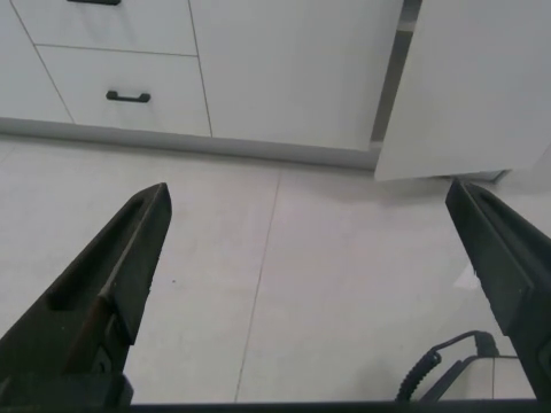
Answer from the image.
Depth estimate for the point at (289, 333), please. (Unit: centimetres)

approx. 72.1 cm

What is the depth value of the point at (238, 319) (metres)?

approx. 0.738 m

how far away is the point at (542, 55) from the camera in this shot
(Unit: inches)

approx. 26.9 in

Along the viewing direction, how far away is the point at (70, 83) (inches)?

approx. 34.4 in

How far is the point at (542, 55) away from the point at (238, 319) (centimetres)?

approx. 76.7 cm

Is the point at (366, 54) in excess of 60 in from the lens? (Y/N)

N

